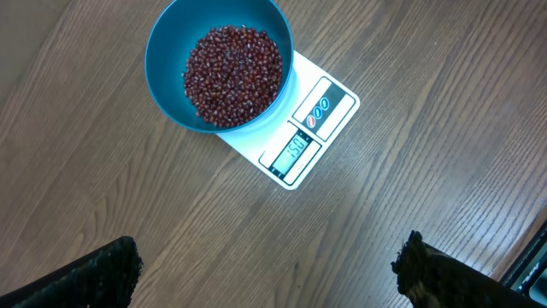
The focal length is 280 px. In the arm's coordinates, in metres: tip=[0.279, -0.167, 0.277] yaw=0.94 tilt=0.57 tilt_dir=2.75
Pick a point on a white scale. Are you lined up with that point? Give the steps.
White scale: at (284, 142)
Where the gripper would land: (306, 199)
Gap right in the image ≈ -0.028 m
Gap up in the image ≈ 0.075 m
Image right, in the arm's axes = (cos(yaw), sin(yaw)) = (cos(0.94), sin(0.94)) = (0.590, 0.808)
Image up, in the arm's axes = (-sin(yaw), cos(yaw)) = (-0.808, 0.590)
Move = gap right * image right + gap up * image up = -0.028 * (0.590, 0.808) + 0.075 * (-0.808, 0.590) = (-0.077, 0.022) m
Goal = tip + move = (0.279, -0.167) + (-0.077, 0.022) = (0.202, -0.145) m
Distance to move = sqrt((-0.077)^2 + 0.022^2) = 0.080 m
Lined up (within 0.02 m)? 0.080 >= 0.02, so no
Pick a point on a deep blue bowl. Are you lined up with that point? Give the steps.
Deep blue bowl: at (189, 17)
Where the gripper would land: (306, 199)
Gap right in the image ≈ -0.136 m
Gap up in the image ≈ 0.220 m
Image right, in the arm's axes = (cos(yaw), sin(yaw)) = (cos(0.94), sin(0.94)) = (0.590, 0.808)
Image up, in the arm's axes = (-sin(yaw), cos(yaw)) = (-0.808, 0.590)
Move = gap right * image right + gap up * image up = -0.136 * (0.590, 0.808) + 0.220 * (-0.808, 0.590) = (-0.258, 0.020) m
Goal = tip + move = (0.279, -0.167) + (-0.258, 0.020) = (0.021, -0.147) m
Distance to move = sqrt((-0.258)^2 + 0.020^2) = 0.259 m
Lined up (within 0.02 m)? 0.259 >= 0.02, so no
